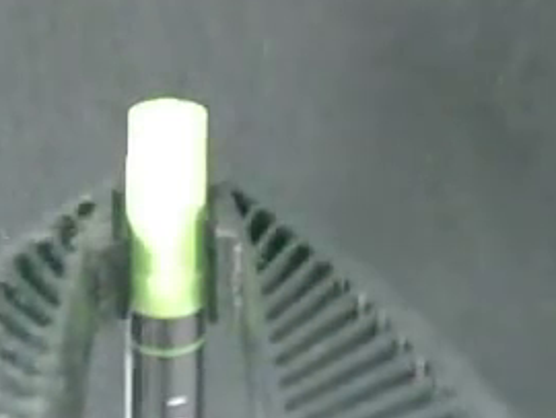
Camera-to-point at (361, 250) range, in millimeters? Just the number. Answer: 228
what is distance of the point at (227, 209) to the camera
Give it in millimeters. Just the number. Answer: 123
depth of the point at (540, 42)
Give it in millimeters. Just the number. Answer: 235
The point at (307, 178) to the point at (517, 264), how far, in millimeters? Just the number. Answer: 55
